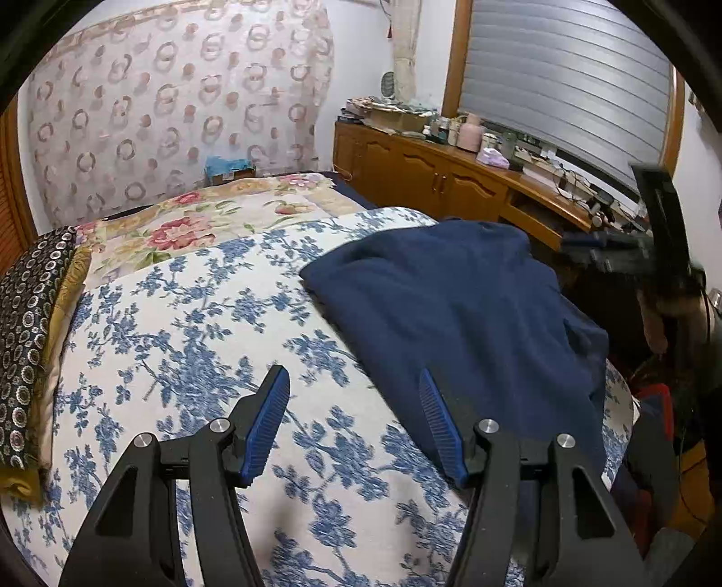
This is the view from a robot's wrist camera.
(1) Which is the far one, the surface at [359, 345] or the surface at [273, 151]?
Solution: the surface at [273, 151]
(2) Roughly how far is the surface at [404, 86] from the surface at [182, 334] in the actual scene?
Solution: 84.6 inches
(3) How far would I have to move to get from the surface at [359, 345] to the surface at [306, 128] in a straight line?
Solution: 81.2 inches
